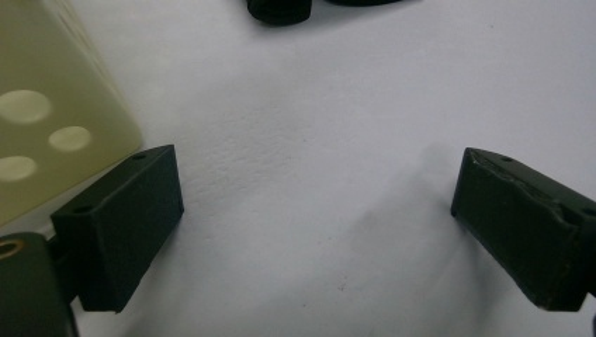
How far back from the lens is the spot at pixel <103, 13>? In mm, please. Roughly is fine. Format: JSON

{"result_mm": 134}

Give me the range from the camera to the spot at pixel <186, 298>. In mm, please. Roughly is fine. Format: JSON

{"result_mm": 87}

Of the spot at pixel <527, 159> and the spot at pixel <31, 148>, which lies nearer to the camera? Format: JSON

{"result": "spot at pixel <31, 148>"}

Now find how far the spot at pixel <13, 110> is from the spot at pixel <548, 58>. In mm, please. Roughly is fine. Format: JSON

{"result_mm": 185}

What's the range from the camera to the spot at pixel <13, 110>? In mm, please. Roughly is fine. Format: JSON

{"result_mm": 67}

Given the spot at pixel <373, 229> and the spot at pixel <548, 58>, return the one closer to the camera. Format: JSON

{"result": "spot at pixel <373, 229>"}

